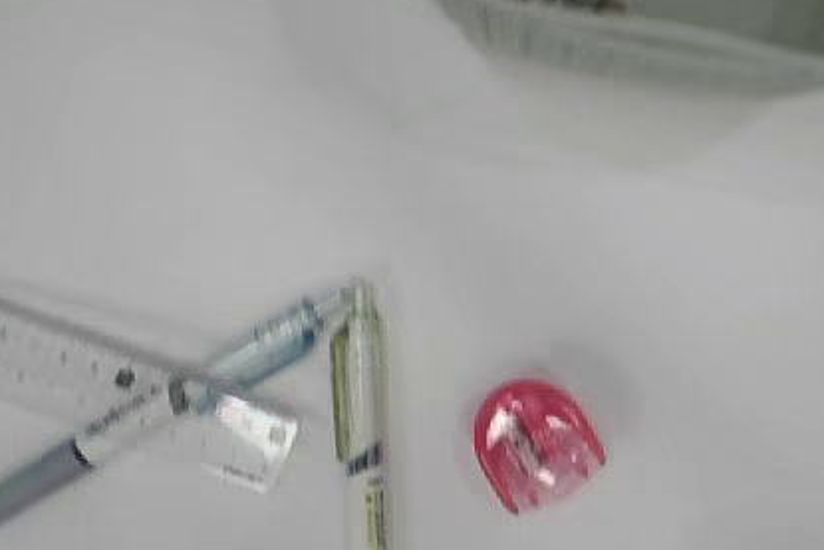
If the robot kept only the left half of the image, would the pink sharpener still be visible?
no
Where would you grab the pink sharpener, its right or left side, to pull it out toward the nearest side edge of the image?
right
